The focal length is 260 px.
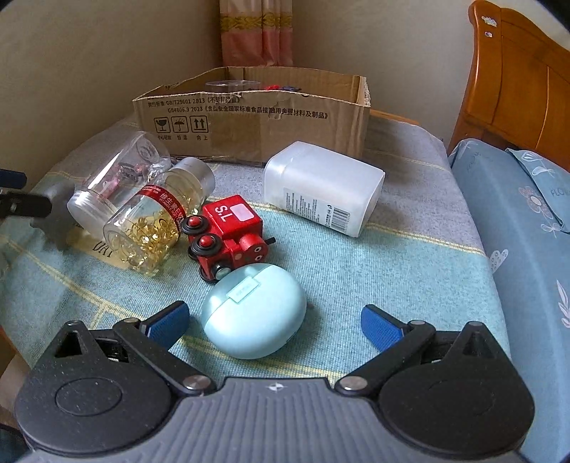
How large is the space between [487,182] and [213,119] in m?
0.727

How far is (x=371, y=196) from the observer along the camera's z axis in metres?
0.174

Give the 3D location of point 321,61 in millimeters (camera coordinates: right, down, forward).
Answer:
(190, -766, 909)

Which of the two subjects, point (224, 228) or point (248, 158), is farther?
point (248, 158)

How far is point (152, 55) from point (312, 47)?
0.695 metres

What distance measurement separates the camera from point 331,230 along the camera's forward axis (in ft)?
0.677

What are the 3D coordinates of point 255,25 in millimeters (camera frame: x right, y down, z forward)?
(-60, -665, 602)

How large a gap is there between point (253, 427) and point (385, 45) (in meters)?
1.197

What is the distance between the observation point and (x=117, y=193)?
0.172 m

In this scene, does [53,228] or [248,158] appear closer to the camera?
[53,228]

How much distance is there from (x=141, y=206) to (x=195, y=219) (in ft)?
0.127

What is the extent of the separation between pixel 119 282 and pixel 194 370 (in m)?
0.138

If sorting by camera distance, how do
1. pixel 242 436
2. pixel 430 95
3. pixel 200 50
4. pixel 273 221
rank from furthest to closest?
1. pixel 430 95
2. pixel 200 50
3. pixel 273 221
4. pixel 242 436

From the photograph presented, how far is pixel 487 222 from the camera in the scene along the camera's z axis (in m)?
0.529

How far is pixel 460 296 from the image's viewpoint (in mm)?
161

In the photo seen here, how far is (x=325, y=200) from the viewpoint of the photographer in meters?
0.185

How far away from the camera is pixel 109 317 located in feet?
0.479

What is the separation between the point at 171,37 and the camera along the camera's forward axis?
51.3 cm

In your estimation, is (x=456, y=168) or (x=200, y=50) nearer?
(x=200, y=50)

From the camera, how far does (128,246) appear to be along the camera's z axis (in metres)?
0.156

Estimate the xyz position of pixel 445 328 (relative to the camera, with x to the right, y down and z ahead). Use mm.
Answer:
(113, 56, 144)

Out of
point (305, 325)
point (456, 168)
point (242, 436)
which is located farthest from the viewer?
point (456, 168)

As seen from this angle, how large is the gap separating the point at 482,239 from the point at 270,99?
0.643 m
